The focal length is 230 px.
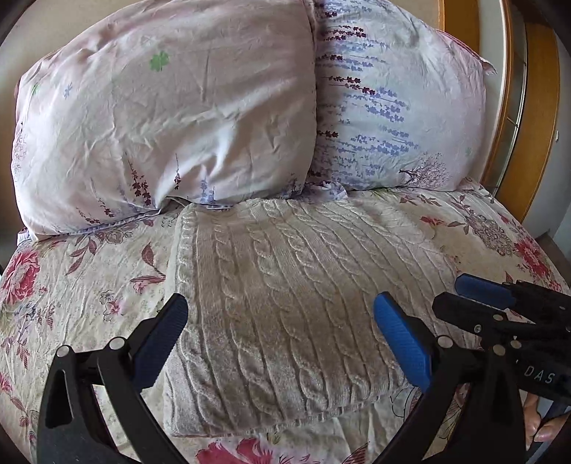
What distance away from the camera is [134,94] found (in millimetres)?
166

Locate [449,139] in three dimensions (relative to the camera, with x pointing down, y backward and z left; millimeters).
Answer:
(-158, -288, -282)

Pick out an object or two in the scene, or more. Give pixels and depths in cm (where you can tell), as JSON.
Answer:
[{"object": "pillows", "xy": [165, 122], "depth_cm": 19.5}, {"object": "floral bedspread", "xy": [80, 306]}]

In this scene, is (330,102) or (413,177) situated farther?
(413,177)

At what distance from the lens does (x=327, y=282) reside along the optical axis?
150 mm

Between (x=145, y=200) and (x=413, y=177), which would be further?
(x=413, y=177)

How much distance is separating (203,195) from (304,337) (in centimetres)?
21.4

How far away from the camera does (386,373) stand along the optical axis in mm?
109

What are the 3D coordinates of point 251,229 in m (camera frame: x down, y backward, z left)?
(-0.002, -0.200, 0.030)

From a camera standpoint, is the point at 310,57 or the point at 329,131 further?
the point at 329,131

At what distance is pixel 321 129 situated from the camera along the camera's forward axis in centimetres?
30.6

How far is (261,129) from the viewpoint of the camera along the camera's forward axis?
23.6 centimetres

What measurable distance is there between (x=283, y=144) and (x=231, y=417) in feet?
0.859

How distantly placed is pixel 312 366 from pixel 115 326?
177 mm

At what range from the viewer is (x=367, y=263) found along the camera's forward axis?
0.550ft

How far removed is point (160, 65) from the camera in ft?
0.529

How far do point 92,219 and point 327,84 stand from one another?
38.3 centimetres

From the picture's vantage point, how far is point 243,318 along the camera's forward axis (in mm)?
123
